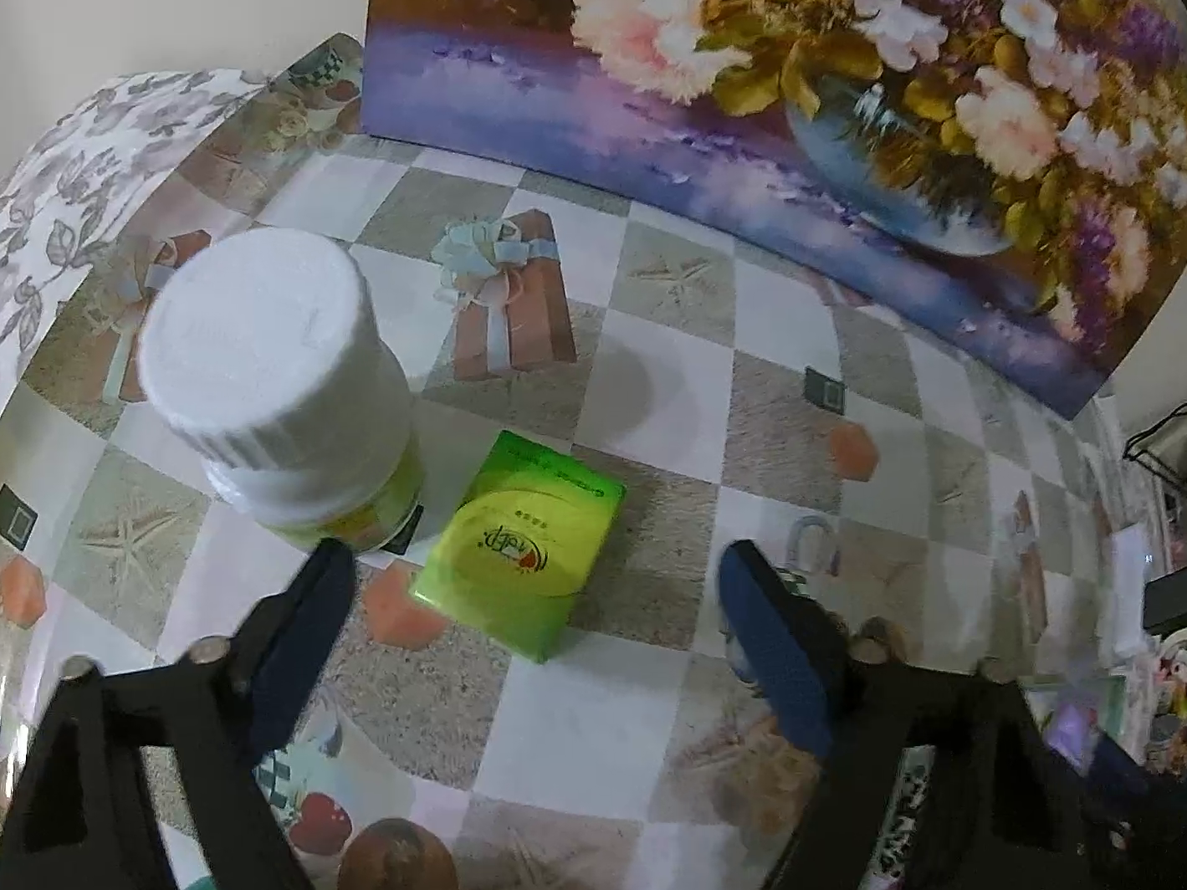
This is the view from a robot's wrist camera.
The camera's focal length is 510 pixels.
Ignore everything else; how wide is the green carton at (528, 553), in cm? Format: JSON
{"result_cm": 4.6}

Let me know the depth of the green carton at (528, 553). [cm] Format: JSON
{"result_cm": 15.1}

